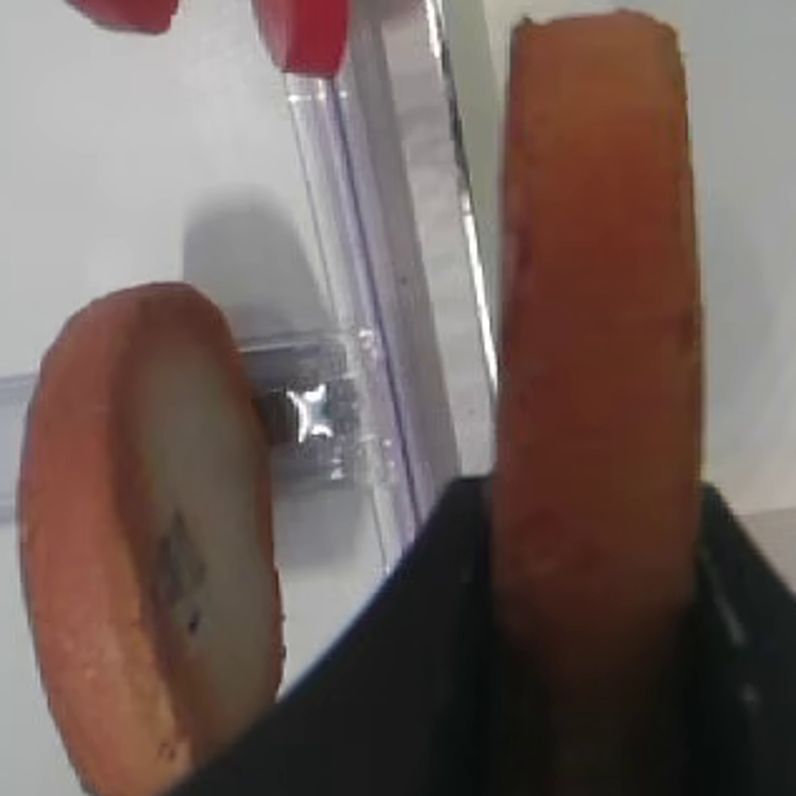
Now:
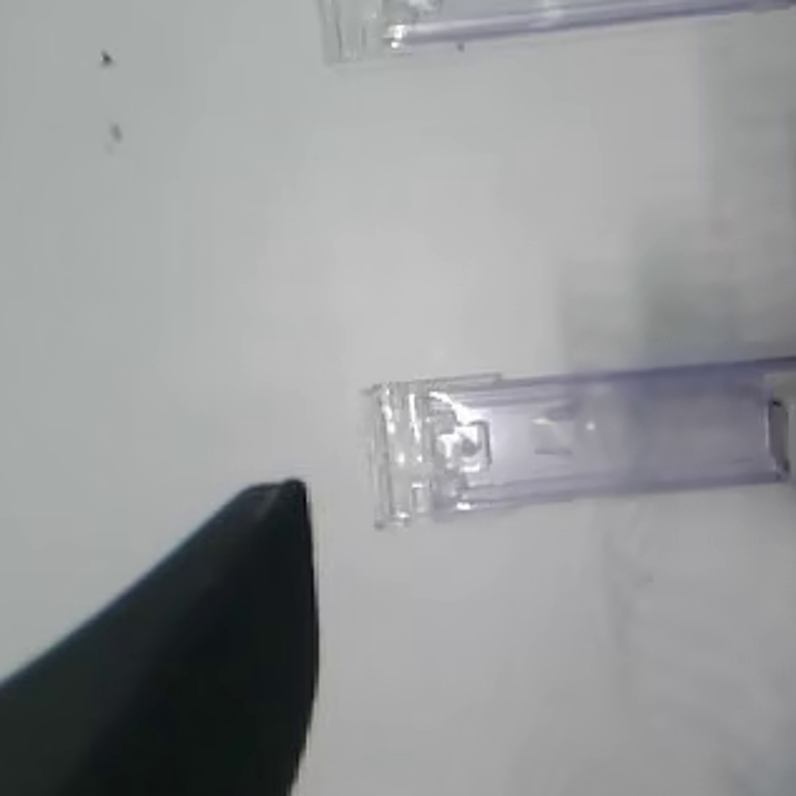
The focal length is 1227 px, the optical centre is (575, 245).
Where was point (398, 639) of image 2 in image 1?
out of view
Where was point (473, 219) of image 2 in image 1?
out of view
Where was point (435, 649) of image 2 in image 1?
out of view
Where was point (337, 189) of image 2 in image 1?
out of view
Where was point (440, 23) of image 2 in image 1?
out of view
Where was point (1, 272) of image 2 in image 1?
out of view
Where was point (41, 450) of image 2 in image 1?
out of view
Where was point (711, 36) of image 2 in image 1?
out of view
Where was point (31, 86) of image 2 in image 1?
out of view
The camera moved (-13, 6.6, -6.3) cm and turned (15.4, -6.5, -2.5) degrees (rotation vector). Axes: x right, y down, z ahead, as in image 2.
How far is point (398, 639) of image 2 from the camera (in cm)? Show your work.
In image 1: out of view, so can't triangulate
Estimated depth ≈ 33.8 cm
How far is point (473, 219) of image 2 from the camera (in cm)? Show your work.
In image 1: out of view, so can't triangulate
Estimated depth ≈ 33.5 cm
